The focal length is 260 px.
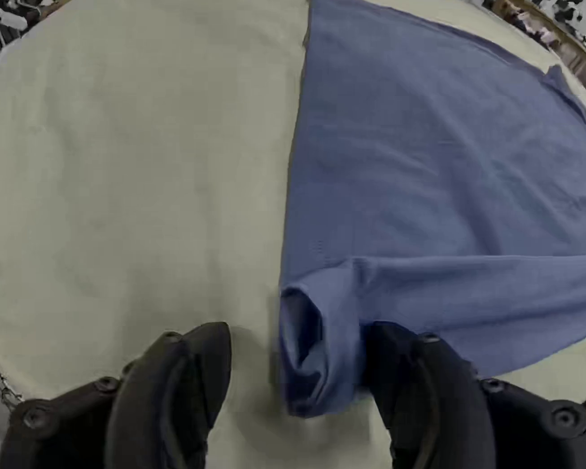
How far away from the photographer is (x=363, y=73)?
0.569ft

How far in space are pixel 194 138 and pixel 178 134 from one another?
12mm

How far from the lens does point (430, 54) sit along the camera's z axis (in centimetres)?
20.9

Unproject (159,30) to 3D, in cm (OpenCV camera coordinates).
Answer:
(-14.5, -21.3, 18.8)

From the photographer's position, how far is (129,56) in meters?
0.168

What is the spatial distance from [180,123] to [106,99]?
0.278 ft

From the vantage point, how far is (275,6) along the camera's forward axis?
0.730 ft

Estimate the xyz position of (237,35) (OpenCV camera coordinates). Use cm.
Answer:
(-5.2, -18.2, 18.4)

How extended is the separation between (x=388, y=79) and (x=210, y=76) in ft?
0.462

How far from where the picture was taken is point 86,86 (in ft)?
0.501

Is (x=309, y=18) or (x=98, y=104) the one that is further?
(x=309, y=18)

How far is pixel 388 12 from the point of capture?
24.6cm

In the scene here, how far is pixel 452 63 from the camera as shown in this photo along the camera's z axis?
8.21 inches

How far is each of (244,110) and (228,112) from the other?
11 millimetres

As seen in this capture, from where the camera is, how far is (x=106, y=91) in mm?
151

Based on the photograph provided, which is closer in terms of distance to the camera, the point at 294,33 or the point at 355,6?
the point at 294,33

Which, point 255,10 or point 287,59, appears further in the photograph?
point 255,10

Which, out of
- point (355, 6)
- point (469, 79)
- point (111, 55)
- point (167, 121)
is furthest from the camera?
point (355, 6)

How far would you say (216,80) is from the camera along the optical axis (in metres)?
0.157

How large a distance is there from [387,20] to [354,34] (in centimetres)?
9.2

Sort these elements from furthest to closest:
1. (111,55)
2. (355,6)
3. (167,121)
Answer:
(355,6) → (111,55) → (167,121)

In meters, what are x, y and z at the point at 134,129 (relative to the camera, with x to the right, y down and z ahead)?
(-0.106, -0.067, 0.139)

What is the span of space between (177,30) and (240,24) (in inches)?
2.68
